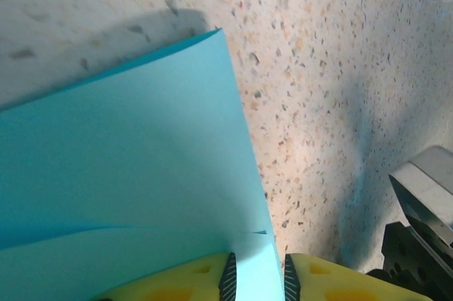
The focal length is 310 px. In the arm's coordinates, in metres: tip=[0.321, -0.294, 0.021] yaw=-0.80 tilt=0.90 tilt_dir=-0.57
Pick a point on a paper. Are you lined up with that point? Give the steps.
Paper: pixel (120, 162)
Where the gripper would land, going straight down: (233, 254)
Offset right in the picture: about -0.032 m
Offset up in the picture: about 0.038 m
Picture right, in the arm's axes = (cos(yaw), sin(yaw)) = (cos(-0.80), sin(-0.80)) = (0.697, -0.717)
Picture up, in the arm's axes = (-sin(yaw), cos(yaw)) = (0.717, 0.697)
Move = offset right * picture right + offset up * picture up = -0.032 * (0.697, -0.717) + 0.038 * (0.717, 0.697) = (0.005, 0.049) m
Goal = tip + move = (0.321, -0.294) + (0.005, 0.049) = (0.326, -0.245) m
Distance to move = sqrt(0.005^2 + 0.049^2) = 0.049 m
Lined up (within 0.02 m)? 0.049 >= 0.02, so no
